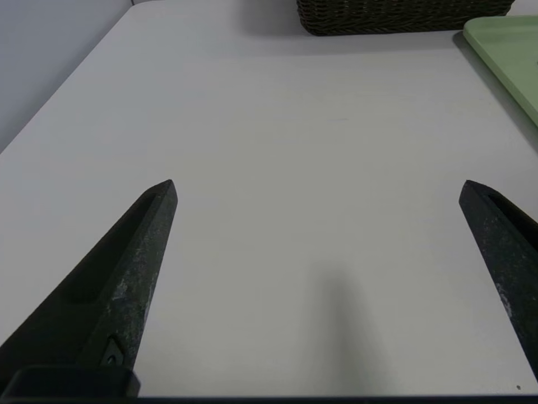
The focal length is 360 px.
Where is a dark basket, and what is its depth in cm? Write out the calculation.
Position in the image: (332, 17)
Endpoints: (300, 17), (474, 17)
Size in pixels = 474 - 300 = 174 px
Real size ≈ 19.8 cm
Depth = focal length * real size / size in pixels = 360 * 19.8 / 174 = 41.0 cm
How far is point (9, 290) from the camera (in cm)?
20.6
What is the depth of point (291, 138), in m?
0.285
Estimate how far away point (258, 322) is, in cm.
18.4
